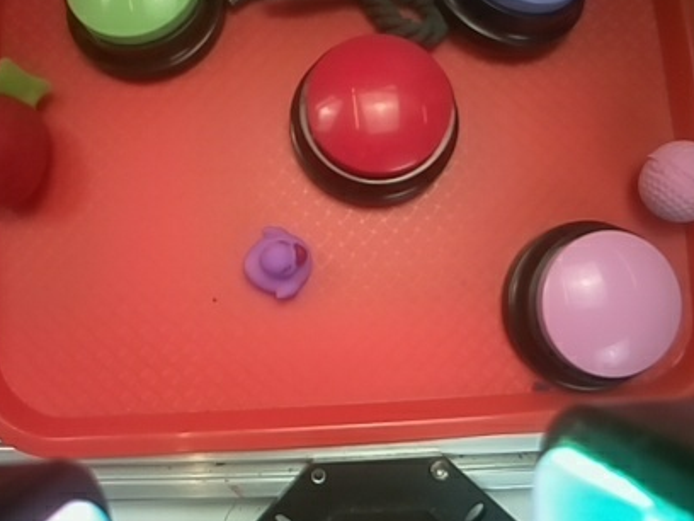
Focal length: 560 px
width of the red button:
7.2 cm.
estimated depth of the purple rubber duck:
26.8 cm.
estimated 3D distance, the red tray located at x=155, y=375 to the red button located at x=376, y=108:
17.1 cm.
